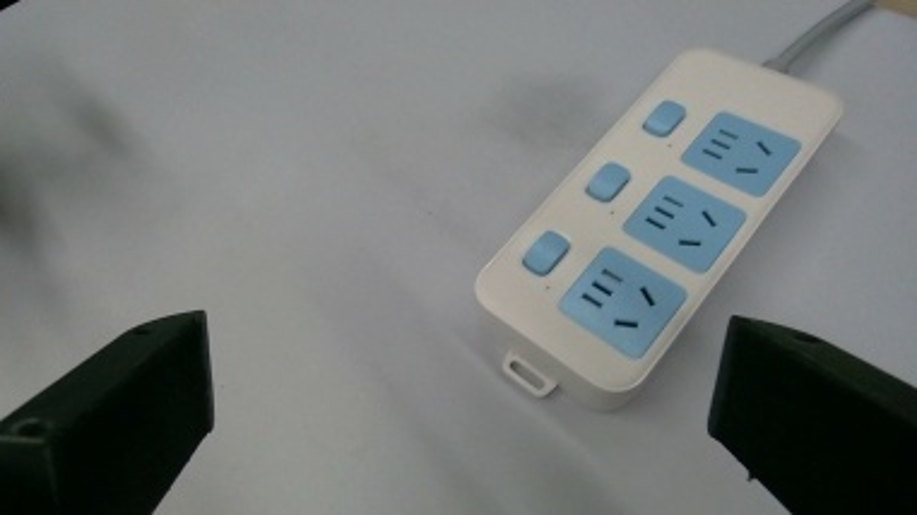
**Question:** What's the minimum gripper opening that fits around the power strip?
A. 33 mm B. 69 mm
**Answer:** B. 69 mm

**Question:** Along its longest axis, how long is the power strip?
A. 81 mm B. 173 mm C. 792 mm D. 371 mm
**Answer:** B. 173 mm

